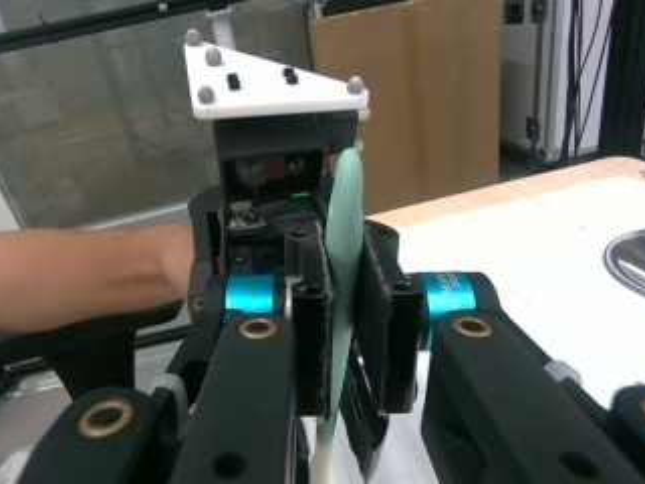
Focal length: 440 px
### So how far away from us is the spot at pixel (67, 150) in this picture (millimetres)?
~1989 mm

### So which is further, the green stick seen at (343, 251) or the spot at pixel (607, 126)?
the spot at pixel (607, 126)

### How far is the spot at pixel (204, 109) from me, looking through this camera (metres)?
~0.158 m

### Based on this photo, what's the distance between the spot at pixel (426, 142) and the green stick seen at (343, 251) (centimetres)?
~200.6 cm

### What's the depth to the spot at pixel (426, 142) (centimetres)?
~199.4 cm

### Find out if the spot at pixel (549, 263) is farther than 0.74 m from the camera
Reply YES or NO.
NO

